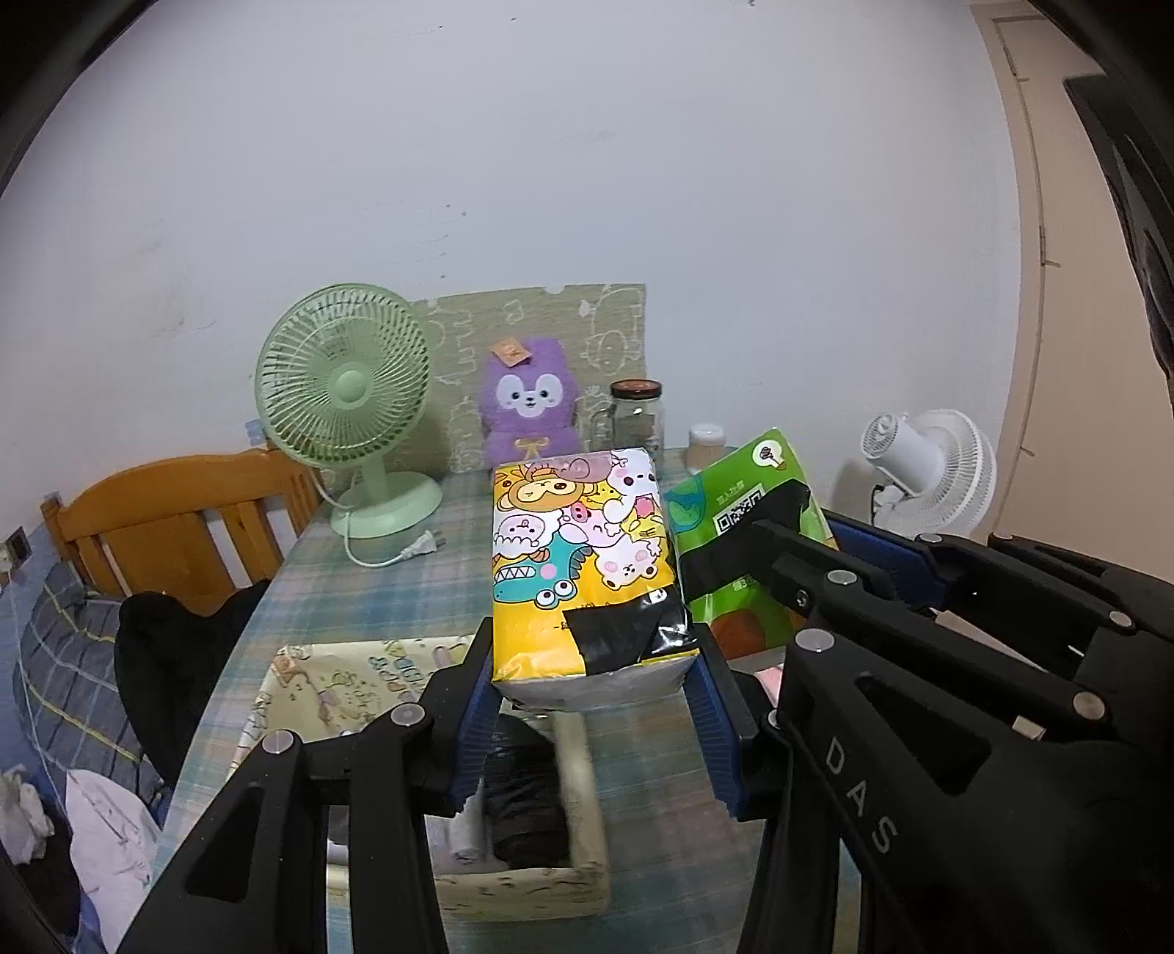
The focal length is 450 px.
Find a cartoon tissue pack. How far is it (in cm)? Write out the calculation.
Position in the image: (587, 557)
Endpoints: (493, 593), (673, 569)
Apparent size = sqrt((673 - 493)^2 + (593 - 569)^2) = 182 px
Physical size ≈ 4.7 cm
Distance = focal length * physical size / apparent size = 450 * 4.7 / 182 = 11.6 cm
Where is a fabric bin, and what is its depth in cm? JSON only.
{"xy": [513, 881], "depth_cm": 13.1}
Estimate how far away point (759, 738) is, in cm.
6.8
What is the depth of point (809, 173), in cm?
54.8
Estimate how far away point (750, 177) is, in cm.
54.8
